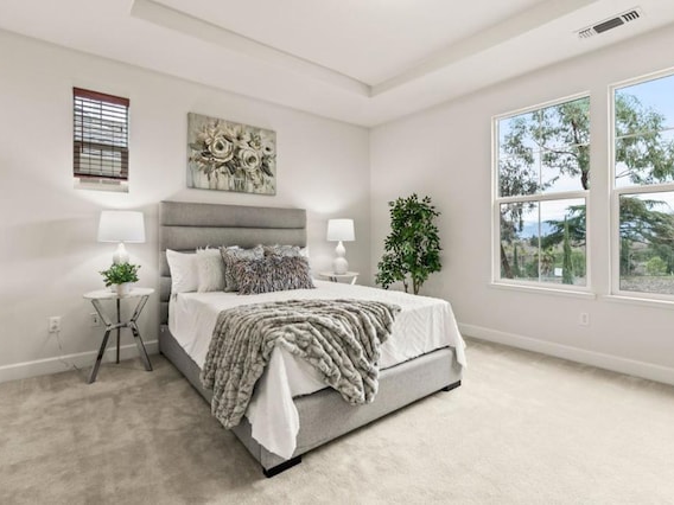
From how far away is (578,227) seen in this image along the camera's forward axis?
3.46 metres

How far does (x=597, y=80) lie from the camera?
325 centimetres

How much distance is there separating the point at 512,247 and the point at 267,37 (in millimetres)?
3151

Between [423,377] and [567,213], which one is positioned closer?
[423,377]

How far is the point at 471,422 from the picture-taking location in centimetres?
226

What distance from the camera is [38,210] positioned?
9.66ft

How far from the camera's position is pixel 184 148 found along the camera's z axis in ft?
12.1

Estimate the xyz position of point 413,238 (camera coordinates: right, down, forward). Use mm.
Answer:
(887, -157, 4323)

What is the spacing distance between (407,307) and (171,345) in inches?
81.3

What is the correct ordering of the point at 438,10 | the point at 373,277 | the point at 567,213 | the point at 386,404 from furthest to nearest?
the point at 373,277 > the point at 567,213 > the point at 438,10 > the point at 386,404

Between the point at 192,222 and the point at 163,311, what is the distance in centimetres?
89

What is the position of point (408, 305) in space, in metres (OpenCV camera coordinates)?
(0.50, 0.37, 2.62)

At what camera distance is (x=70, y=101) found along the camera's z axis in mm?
3072

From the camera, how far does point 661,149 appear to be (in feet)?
9.89

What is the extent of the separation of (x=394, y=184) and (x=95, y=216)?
11.4ft

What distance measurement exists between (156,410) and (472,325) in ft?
10.7

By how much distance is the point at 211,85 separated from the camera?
12.5 feet

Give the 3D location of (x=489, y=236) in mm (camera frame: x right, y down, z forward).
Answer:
(1641, -171, 4025)

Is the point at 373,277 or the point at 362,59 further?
the point at 373,277

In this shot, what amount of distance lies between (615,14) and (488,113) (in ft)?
4.52

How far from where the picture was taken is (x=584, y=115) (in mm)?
3405

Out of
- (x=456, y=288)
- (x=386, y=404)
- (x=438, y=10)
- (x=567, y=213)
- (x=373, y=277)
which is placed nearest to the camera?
(x=386, y=404)
